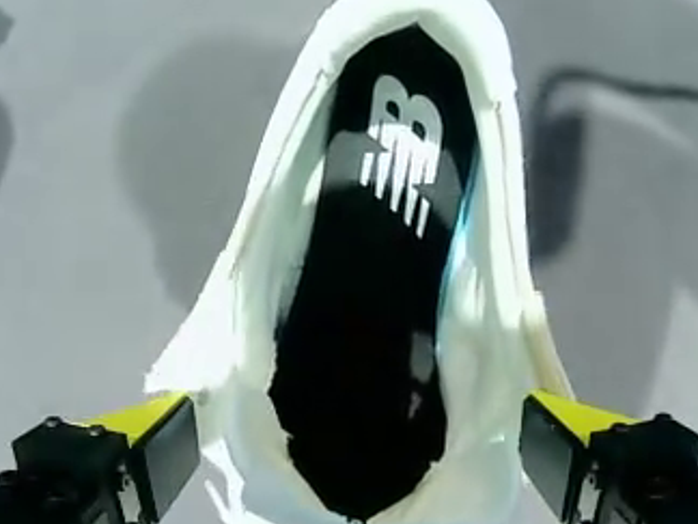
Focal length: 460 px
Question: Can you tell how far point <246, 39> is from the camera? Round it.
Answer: 0.20 meters

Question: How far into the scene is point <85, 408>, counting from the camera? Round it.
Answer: 0.22 meters

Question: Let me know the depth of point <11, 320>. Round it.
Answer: 0.22 meters

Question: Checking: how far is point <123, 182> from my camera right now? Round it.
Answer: 0.21 meters

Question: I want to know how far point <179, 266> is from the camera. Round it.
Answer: 0.21 meters

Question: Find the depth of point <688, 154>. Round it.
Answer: 0.21 meters

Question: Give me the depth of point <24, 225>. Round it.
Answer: 0.21 meters

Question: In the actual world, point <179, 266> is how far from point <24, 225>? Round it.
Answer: 0.10 meters

